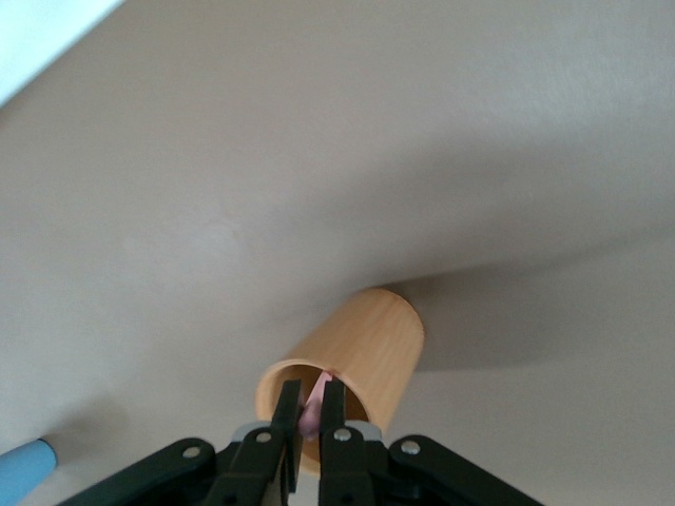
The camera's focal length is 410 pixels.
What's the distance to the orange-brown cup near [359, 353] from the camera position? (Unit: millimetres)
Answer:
About 253 millimetres from the camera.
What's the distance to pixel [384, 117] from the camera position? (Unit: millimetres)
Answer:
About 307 millimetres from the camera.
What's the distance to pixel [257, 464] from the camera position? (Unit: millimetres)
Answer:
About 103 millimetres from the camera.
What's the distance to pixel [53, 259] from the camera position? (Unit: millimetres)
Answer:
About 506 millimetres from the camera.
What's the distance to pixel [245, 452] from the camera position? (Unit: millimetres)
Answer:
About 110 millimetres from the camera.
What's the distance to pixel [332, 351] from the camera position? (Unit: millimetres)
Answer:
About 249 millimetres from the camera.
